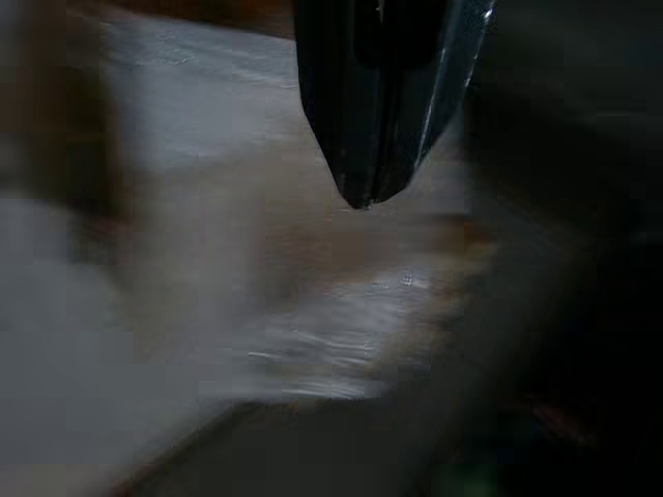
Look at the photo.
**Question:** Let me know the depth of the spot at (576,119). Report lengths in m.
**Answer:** About 1.031 m from the camera.

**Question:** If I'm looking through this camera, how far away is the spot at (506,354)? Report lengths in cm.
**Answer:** The spot at (506,354) sits about 100.3 cm away.

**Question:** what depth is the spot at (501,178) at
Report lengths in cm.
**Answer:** Looks like 92.9 cm.

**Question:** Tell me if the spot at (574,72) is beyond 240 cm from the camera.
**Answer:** no

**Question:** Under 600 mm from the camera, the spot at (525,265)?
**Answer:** no

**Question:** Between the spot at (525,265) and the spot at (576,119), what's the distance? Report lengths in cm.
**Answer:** Just about 41.1 cm.

